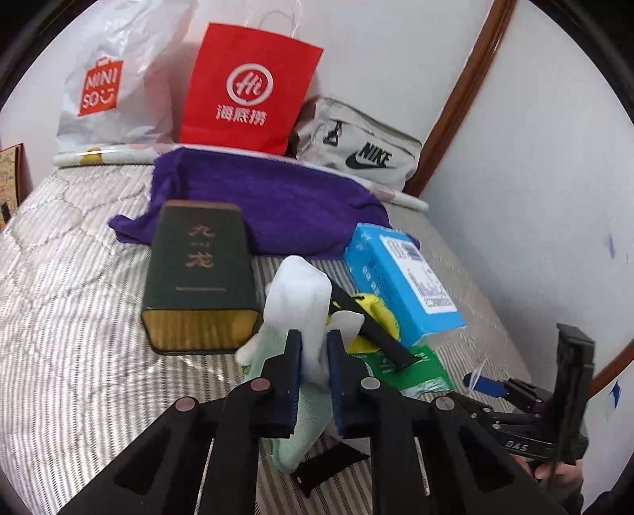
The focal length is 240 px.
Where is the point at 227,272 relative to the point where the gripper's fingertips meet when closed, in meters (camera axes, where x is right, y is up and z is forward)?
(-0.057, 0.037, 0.026)

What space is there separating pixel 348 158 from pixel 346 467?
53.7 centimetres

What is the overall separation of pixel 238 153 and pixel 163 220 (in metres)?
0.259

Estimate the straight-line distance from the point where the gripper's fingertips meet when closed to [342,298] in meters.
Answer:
0.093

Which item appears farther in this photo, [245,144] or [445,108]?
[445,108]

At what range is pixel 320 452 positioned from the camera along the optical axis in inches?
5.87

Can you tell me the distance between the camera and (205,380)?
15.8cm

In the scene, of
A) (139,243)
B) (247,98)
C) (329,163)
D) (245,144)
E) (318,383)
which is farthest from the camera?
(329,163)

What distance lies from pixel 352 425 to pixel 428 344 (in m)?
0.201

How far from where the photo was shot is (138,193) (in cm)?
26.9

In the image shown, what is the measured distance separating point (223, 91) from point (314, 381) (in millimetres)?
477

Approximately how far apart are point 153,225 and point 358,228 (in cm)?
23.0

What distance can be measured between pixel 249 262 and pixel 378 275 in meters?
0.143

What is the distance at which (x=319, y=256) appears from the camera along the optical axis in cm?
30.7

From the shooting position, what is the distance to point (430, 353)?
0.204 meters

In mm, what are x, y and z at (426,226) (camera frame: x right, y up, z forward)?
(294, 126, 577)

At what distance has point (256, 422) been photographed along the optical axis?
0.200 ft

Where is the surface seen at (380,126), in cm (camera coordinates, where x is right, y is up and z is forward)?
(16.3, 36.0, 49.4)

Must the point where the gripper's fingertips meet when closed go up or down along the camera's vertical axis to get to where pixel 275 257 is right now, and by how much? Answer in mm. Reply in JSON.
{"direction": "up", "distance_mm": 55}

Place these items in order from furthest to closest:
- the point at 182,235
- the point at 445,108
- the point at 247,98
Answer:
the point at 445,108 → the point at 247,98 → the point at 182,235

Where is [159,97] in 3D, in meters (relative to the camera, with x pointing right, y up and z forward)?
(-0.270, 0.314, 0.278)

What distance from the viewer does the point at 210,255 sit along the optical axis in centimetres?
16.1

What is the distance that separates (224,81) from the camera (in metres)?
0.314

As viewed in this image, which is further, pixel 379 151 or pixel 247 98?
pixel 379 151

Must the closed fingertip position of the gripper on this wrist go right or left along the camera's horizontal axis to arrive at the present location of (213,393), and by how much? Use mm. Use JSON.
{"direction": "left", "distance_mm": 73}

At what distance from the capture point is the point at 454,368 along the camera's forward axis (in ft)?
0.859

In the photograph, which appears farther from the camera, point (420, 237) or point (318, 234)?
point (420, 237)
